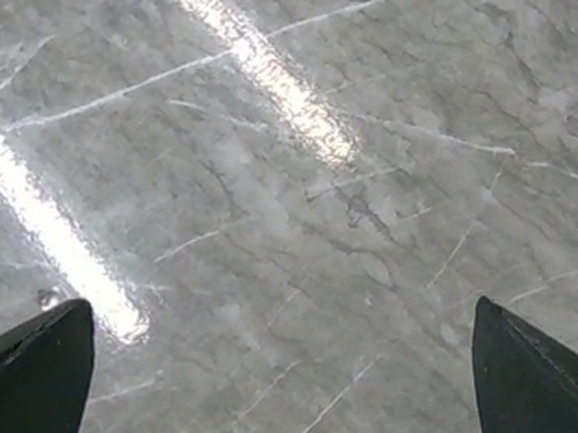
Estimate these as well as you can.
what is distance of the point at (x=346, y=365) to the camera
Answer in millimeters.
301 mm

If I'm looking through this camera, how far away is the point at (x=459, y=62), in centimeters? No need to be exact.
32 cm

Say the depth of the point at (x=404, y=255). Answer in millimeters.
305 mm

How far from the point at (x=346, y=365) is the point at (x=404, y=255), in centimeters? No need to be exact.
5 cm

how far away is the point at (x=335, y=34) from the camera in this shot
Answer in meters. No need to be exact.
0.32 m

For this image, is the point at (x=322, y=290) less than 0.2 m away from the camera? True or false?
False

